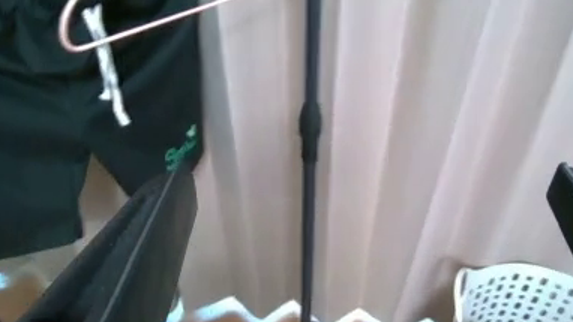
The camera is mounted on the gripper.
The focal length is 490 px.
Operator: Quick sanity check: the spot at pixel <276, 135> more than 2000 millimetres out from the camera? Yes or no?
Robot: No
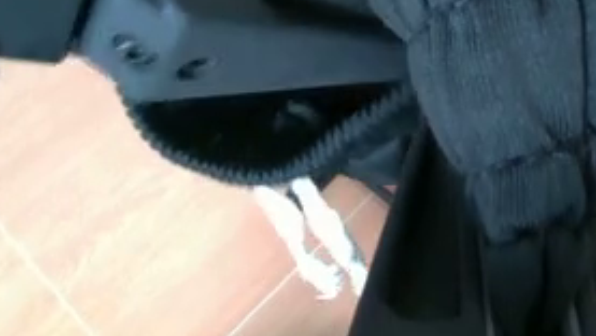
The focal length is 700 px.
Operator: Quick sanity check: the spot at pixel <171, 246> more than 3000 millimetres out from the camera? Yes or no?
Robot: No
